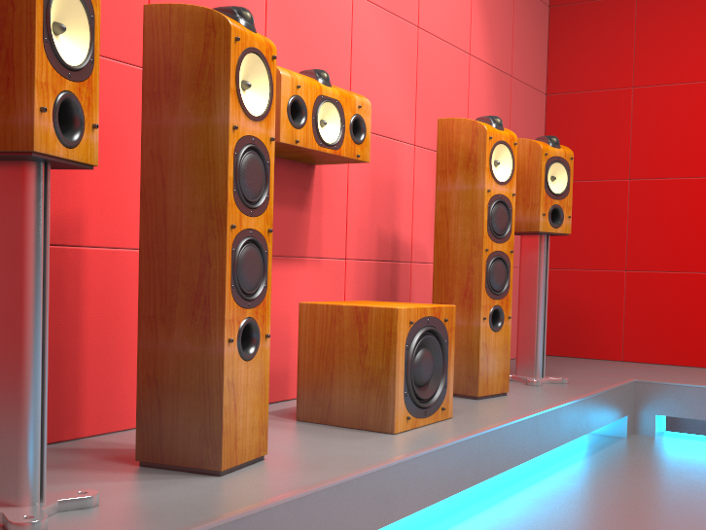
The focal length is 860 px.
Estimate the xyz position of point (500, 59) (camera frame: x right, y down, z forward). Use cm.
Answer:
(75, -104, 441)

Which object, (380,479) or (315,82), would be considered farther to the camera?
(315,82)

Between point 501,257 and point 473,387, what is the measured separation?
494 millimetres

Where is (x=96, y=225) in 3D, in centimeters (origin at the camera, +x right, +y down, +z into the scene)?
(-67, -10, 231)

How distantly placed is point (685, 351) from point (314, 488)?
10.7 feet

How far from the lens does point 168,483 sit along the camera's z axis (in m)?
1.82

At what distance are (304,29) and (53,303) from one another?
4.50ft

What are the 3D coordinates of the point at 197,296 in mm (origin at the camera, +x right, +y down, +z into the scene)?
(-340, 69, 1919)

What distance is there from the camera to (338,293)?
3.25 metres

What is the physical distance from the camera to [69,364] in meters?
2.24

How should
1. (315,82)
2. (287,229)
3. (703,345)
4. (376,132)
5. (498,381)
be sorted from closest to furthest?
1. (315,82)
2. (287,229)
3. (498,381)
4. (376,132)
5. (703,345)

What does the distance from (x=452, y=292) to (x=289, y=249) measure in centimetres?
64

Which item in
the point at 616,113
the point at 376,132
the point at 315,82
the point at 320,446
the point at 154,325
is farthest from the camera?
the point at 616,113

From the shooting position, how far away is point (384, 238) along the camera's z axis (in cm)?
351

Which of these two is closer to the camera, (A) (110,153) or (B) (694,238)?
(A) (110,153)

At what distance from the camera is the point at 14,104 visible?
58.4 inches

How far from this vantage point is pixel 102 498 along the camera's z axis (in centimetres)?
170

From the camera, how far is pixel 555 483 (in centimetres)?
289

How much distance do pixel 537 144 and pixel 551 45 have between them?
1.60 m

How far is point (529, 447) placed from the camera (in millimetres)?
2791

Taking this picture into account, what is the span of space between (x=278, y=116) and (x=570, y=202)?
5.22ft

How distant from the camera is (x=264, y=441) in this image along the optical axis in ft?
6.74

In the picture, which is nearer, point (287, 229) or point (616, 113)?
point (287, 229)
